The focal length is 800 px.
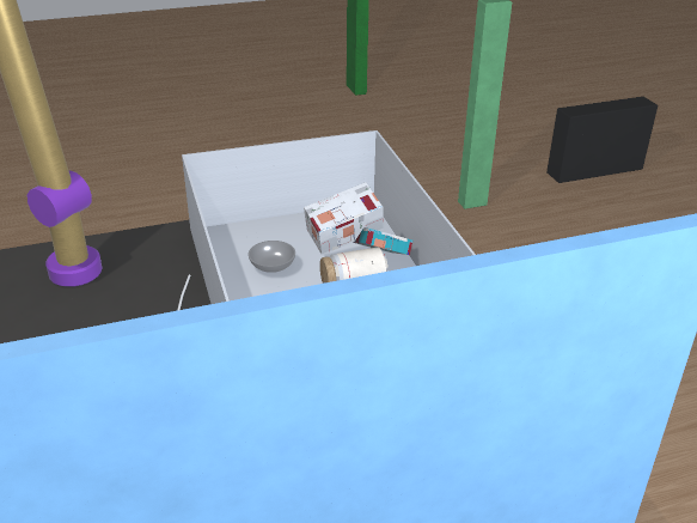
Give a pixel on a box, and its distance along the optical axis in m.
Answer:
(384, 241), 1.474 m

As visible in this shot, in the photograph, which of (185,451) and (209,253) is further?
(209,253)

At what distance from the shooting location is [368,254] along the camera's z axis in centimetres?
145.1

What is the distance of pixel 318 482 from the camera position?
2.588 feet

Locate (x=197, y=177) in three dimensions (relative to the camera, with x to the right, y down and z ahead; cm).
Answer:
(-29.8, -16.6, 158.3)

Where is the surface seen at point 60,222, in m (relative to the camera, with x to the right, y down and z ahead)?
(-0.507, -0.069, 1.406)

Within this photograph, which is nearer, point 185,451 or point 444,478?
point 185,451

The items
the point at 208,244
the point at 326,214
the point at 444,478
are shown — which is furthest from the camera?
the point at 326,214

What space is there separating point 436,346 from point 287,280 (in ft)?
2.567

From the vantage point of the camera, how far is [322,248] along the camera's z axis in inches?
57.78

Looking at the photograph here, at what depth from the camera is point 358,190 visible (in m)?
1.481

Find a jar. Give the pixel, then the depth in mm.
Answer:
[353, 265], 1435 mm

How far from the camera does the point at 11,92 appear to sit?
130.1 cm

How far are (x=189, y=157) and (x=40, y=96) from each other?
0.318m

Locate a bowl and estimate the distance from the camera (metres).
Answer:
(271, 255), 1.554 metres

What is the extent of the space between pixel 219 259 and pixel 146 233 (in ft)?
0.611

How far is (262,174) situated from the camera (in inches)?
63.86

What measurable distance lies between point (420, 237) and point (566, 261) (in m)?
0.765

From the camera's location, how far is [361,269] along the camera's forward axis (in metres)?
1.437

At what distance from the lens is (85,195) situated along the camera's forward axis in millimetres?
1425
